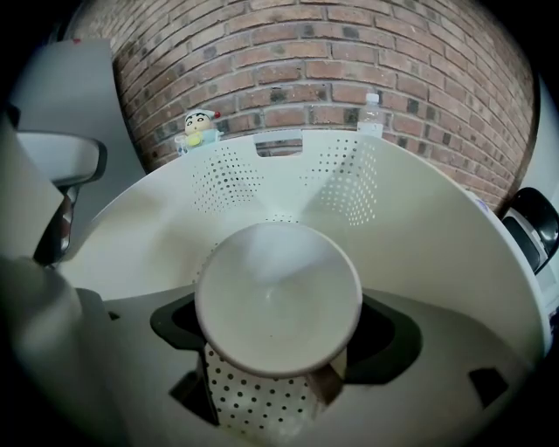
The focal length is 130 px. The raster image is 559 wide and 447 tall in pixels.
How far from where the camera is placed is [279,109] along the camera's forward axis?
0.28m

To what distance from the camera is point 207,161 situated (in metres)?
0.19

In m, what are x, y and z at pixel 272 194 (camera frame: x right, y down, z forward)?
(-0.013, -0.050, 0.232)

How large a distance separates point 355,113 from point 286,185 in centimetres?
29.4

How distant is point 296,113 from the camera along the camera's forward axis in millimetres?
286

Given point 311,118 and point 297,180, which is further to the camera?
point 311,118

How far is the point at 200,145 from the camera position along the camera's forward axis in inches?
8.83

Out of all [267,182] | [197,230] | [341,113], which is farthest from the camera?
[341,113]

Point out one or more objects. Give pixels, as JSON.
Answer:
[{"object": "white cup", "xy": [278, 300]}]

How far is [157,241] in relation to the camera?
0.407 ft

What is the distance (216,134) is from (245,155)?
120 millimetres

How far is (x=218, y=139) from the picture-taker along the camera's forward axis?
0.793 ft

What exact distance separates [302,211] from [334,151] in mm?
114

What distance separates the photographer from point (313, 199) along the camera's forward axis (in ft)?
0.72

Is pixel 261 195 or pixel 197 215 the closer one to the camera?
pixel 197 215

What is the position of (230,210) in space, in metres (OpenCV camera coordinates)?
(-0.099, -0.022, 0.250)

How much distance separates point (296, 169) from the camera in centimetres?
19.3

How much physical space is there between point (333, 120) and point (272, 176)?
0.26m
